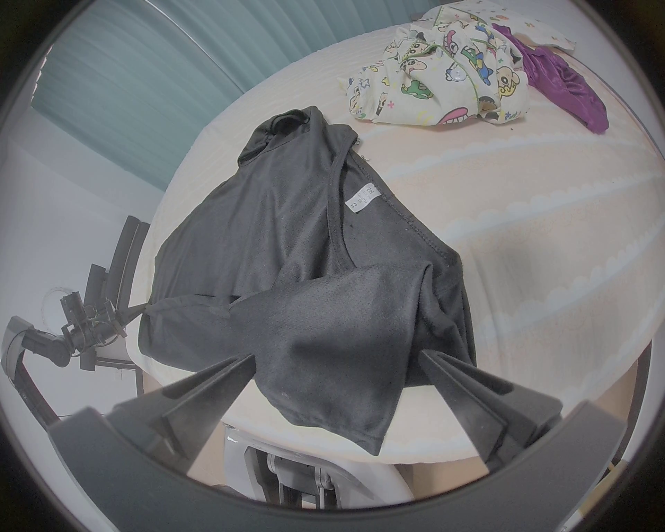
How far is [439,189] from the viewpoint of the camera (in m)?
0.136

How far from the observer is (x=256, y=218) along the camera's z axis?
207 millimetres

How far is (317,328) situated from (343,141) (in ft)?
0.635

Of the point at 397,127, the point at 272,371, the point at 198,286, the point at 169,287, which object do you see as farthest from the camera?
the point at 169,287

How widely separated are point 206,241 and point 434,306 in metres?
0.321

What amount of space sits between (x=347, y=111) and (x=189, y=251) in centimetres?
36.3

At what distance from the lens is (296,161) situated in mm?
206

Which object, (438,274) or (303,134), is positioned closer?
(438,274)

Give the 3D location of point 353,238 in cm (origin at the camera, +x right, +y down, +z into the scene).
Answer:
(1.9, -2.4, 15.5)

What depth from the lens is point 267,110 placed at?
37.9 centimetres

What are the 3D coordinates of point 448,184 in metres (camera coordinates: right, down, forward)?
(0.103, -0.073, 0.134)

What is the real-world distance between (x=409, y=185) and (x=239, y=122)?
63.5 cm

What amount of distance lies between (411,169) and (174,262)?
0.441m

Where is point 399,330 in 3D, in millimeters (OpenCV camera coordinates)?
(41, 39, 102)

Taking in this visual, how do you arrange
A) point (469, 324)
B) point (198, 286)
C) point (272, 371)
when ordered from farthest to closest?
point (198, 286), point (272, 371), point (469, 324)

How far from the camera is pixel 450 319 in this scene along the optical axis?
3.89 inches

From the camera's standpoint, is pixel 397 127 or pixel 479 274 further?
pixel 397 127

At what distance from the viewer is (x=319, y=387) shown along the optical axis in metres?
0.117

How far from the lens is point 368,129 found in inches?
7.54

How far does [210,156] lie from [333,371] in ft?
2.177

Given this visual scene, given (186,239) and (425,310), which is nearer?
(425,310)

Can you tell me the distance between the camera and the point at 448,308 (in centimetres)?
10.3

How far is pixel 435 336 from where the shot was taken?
9.8 centimetres
